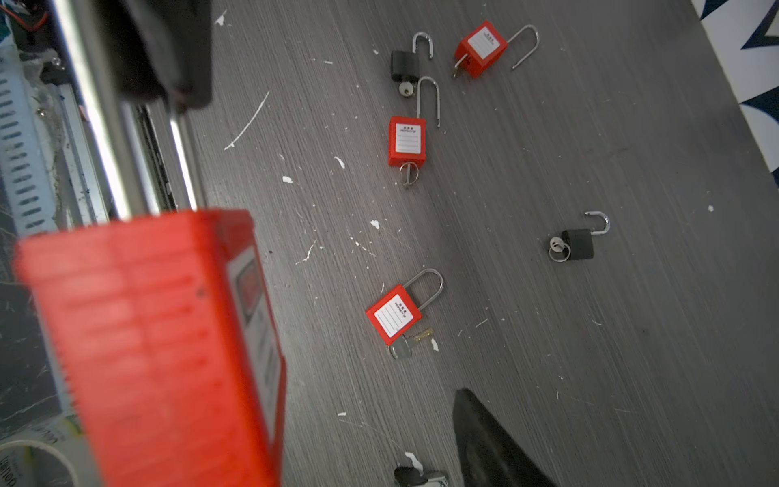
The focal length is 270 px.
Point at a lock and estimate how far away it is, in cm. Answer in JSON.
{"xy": [404, 61], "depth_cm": 31.3}
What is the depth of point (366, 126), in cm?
31.3
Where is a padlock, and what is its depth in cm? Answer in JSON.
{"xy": [393, 315], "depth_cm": 27.1}
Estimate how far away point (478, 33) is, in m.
0.316
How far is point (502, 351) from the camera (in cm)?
29.8
